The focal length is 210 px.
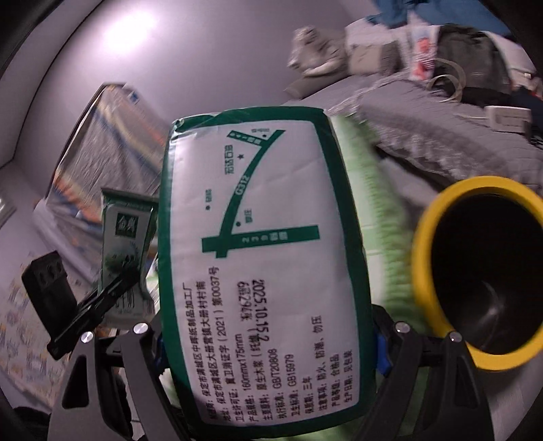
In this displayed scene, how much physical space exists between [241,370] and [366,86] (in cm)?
144.3

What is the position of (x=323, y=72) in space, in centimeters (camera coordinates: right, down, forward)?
(44.2, -134.8, 135.2)

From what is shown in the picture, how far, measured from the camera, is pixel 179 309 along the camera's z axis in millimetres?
66

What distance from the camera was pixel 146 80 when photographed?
4.367 feet

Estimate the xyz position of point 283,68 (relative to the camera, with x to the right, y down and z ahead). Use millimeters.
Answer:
(111, -1550, 1539)

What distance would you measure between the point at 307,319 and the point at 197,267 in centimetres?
4.3

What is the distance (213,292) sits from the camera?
6.8 cm

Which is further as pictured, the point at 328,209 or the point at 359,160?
the point at 359,160

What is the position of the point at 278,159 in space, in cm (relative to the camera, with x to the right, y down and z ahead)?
(0.2, -2.8, 8.0)

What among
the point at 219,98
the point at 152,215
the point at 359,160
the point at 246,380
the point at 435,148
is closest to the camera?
the point at 246,380

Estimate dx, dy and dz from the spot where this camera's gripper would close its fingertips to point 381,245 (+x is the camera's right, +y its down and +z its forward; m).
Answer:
(0.131, -0.018, 0.098)

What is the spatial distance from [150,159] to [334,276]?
1714mm

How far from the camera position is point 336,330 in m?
0.068

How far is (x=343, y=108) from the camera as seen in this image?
3.185 ft

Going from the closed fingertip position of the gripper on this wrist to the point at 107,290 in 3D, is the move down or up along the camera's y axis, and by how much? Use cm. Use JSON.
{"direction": "down", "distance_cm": 2.9}

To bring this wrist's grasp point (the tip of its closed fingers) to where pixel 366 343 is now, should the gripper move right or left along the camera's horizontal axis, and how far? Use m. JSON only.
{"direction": "right", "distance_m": 0.037}

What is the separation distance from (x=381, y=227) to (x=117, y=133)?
70.53 inches

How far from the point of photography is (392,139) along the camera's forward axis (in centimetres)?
81.3

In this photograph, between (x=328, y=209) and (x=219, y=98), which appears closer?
(x=328, y=209)

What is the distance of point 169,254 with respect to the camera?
0.229 ft

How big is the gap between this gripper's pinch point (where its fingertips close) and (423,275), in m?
0.191

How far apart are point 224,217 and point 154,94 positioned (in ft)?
7.219

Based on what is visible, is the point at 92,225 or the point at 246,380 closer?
the point at 246,380

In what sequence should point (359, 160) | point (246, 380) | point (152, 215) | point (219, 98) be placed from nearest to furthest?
point (246, 380)
point (152, 215)
point (359, 160)
point (219, 98)

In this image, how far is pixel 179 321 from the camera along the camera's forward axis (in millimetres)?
65

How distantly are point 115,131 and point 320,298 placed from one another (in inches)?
71.60

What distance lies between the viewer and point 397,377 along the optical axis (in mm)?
45
